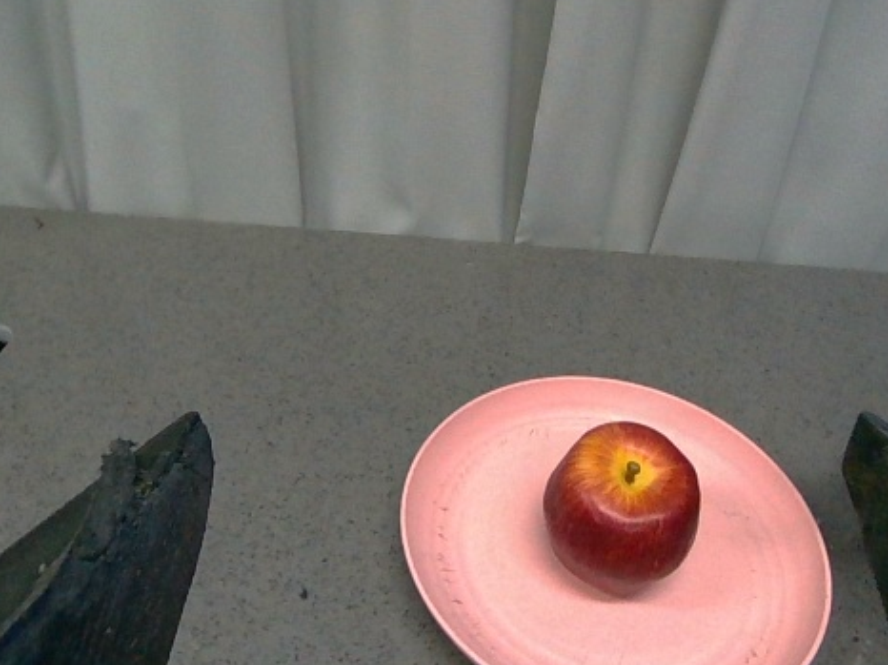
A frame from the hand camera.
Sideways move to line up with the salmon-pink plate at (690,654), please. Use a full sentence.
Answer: Measured left/right from the fingertips, the salmon-pink plate sits 10.9 centimeters to the right.
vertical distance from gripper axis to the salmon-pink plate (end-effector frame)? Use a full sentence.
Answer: In the eye-in-hand camera, the up/down gap between the gripper's aim and the salmon-pink plate is 27.1 centimeters down.
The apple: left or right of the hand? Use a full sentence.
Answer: To center on the apple, the arm must translate right.
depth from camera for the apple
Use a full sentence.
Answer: The apple appears at a camera distance of 37.0 centimeters.
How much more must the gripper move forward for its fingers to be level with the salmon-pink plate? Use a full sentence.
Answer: For the fingertips to be even with the salmon-pink plate, the arm must advance 15.6 centimeters.
